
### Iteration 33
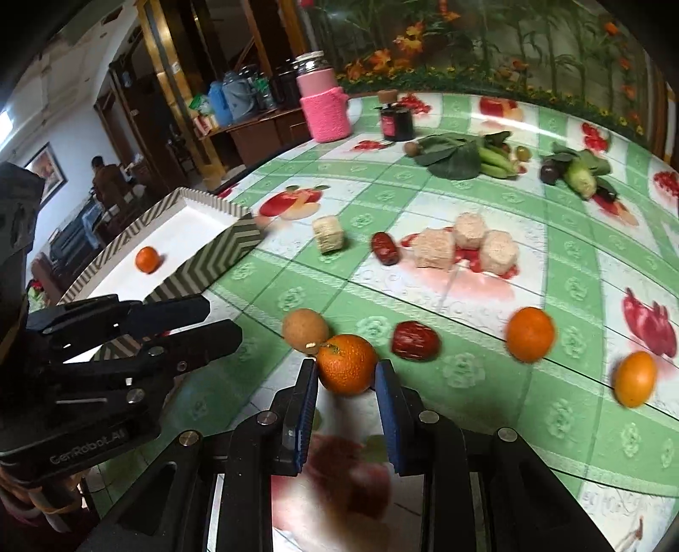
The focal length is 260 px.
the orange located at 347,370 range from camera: 115 mm

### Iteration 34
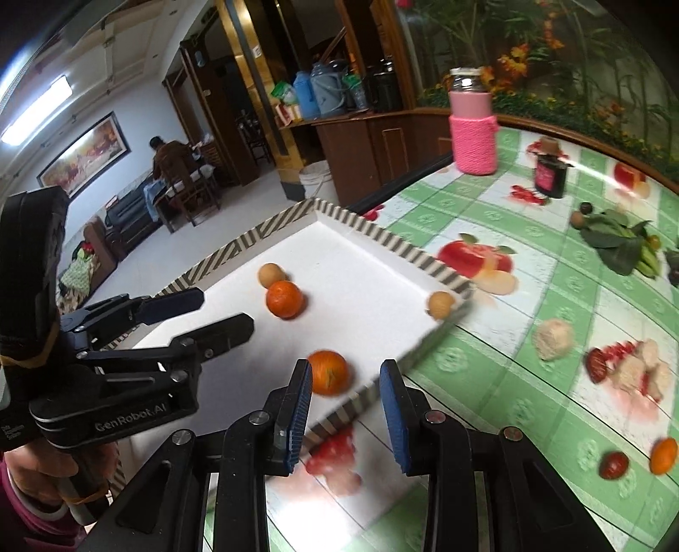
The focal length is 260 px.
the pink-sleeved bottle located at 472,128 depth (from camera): 299 mm
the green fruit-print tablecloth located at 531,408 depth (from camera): 134 mm

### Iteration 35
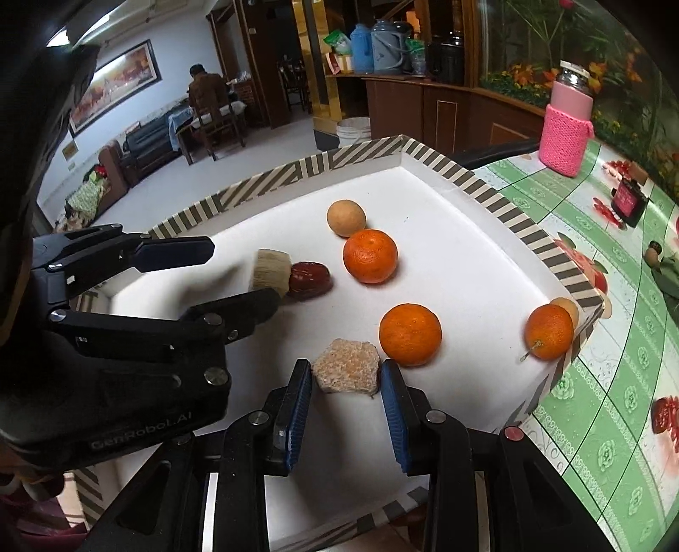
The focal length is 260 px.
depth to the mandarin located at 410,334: 116 mm

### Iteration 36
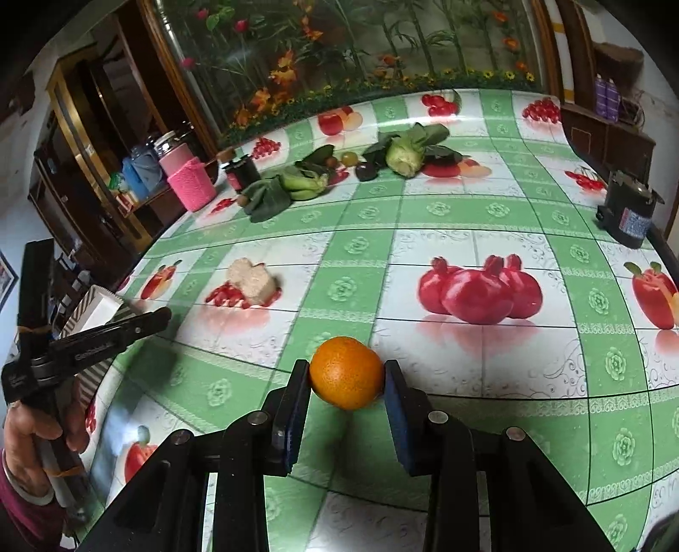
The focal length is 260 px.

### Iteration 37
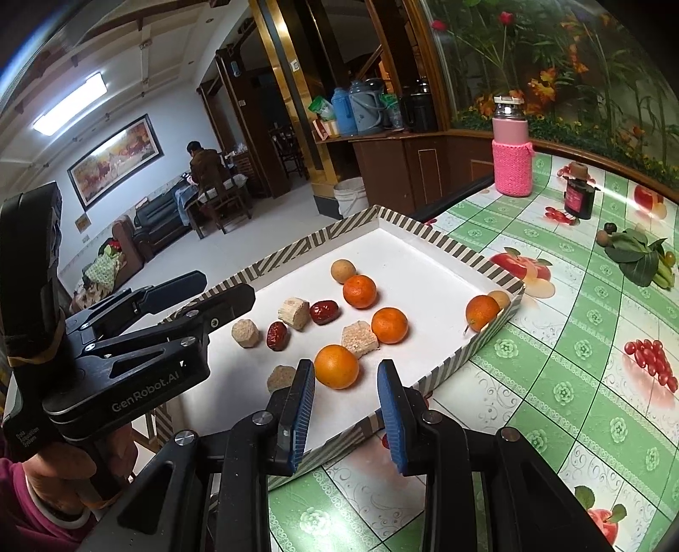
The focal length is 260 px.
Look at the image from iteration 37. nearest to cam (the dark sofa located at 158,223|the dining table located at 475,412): the dining table
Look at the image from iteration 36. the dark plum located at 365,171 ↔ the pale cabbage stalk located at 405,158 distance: 55 mm

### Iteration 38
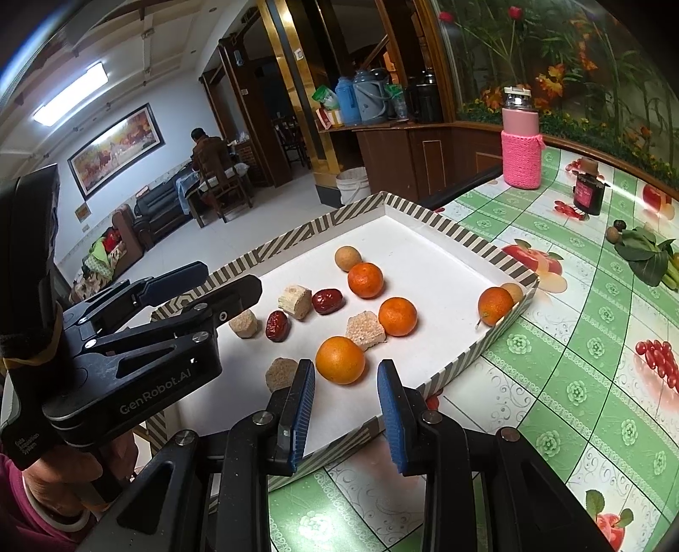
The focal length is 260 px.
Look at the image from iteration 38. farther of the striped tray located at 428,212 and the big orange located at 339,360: the striped tray
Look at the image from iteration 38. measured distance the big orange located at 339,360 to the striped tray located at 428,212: 193 mm
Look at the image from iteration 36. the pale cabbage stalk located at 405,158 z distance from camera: 266 mm
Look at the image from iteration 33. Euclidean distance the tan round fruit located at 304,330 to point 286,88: 1517 mm
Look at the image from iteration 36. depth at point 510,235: 179 mm
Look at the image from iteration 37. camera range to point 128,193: 3216 mm
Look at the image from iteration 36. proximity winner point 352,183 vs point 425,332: point 425,332
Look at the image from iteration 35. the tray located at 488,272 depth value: 159 mm
